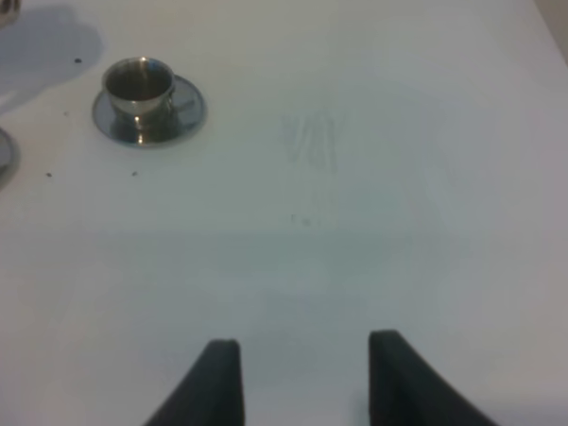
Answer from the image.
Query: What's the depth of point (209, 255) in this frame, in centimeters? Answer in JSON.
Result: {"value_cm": 42.8}
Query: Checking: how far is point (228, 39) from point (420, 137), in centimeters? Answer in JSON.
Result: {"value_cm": 22.4}
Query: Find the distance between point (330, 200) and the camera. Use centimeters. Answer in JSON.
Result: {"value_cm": 46.7}
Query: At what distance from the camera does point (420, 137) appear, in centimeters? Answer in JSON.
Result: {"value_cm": 51.9}
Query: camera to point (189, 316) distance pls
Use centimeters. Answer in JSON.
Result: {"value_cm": 39.5}
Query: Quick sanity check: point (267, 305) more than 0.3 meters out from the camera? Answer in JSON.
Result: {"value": true}
